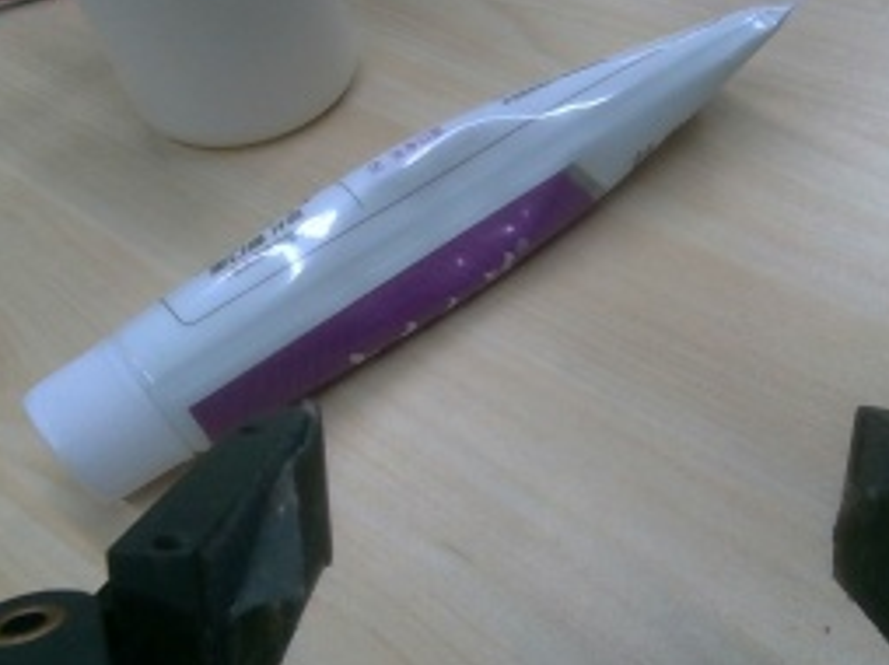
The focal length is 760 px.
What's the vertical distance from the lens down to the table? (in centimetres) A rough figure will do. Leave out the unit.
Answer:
13
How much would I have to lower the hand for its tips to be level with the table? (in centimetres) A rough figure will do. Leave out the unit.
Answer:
4
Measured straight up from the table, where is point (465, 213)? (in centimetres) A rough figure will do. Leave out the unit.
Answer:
2
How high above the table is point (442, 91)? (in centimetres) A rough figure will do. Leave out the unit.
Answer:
0
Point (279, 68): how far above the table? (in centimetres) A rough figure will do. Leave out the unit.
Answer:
2
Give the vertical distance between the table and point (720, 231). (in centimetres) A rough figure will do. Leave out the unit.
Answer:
0
